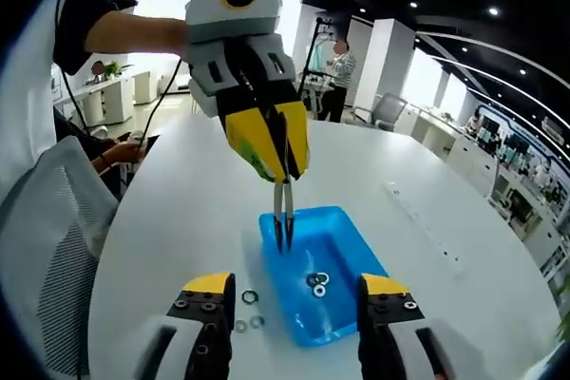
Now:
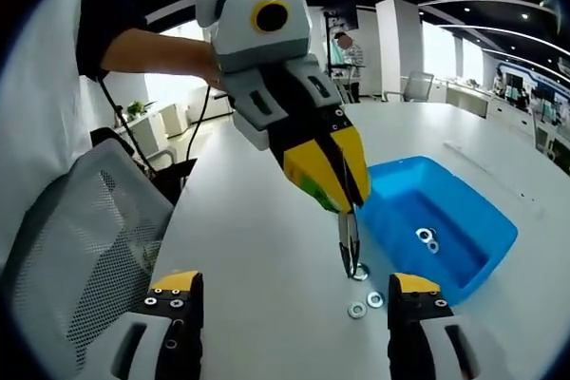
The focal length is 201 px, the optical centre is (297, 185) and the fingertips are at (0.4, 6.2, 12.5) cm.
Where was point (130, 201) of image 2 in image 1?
[83, 195]
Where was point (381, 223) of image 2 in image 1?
[274, 265]
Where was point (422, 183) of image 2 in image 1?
[332, 229]
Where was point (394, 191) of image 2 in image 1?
[306, 232]
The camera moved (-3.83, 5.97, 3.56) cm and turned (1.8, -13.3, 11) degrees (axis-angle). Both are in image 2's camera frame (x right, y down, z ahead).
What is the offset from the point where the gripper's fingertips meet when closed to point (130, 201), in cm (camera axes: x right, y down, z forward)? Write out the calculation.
In image 1: (83, 195)
Lens distortion: too large to triangulate
Estimated depth ≈ 21.5 cm
Right of the camera ≈ -24.0 cm
Down from the camera ≈ 2.3 cm
From the fingertips = (right, down, depth) - fingertips = (-24.0, 2.3, 21.5) - (0.4, 6.2, 12.5) = (-24.4, -3.9, 9.0) cm
If I closed now, would that point be between the fingertips? no
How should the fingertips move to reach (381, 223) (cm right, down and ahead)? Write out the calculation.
In image 1: (274, 265)
Lens distortion: small
With the camera's turn undone = (274, 265) rotated by (-1.8, 13.3, -11) degrees = (337, 272)
Shift in y = 272 - 223 = 49 px
Pixels from centre = 272 - 185 = 87 px
Depth = (focal length · move down - pixels from centre · move ahead) / shift = (201 · 5.97 - 87 · 3.56) / 49 = (1199.97 - 309.72) / 49 = 890.25 / 49 = 18.2 cm
Right of the camera ≈ 8.2 cm
Down from the camera ≈ 3.7 cm
From the fingertips = (right, down, depth) - fingertips = (8.2, 3.7, 18.2) - (0.4, 6.2, 12.5) = (7.8, -2.5, 5.7) cm
If I closed now, would that point be between the fingertips? no
